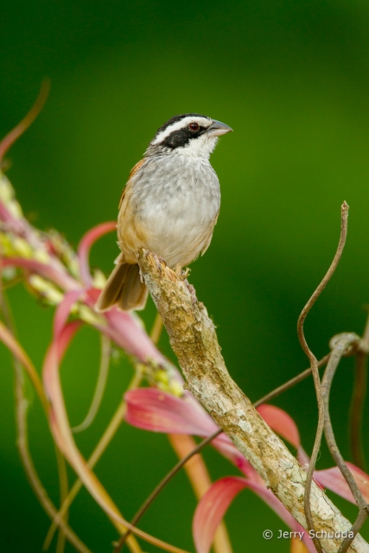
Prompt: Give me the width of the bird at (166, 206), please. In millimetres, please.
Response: The bird at (166, 206): about 61 millimetres.

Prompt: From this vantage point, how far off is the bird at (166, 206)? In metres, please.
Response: About 0.674 metres from the camera.

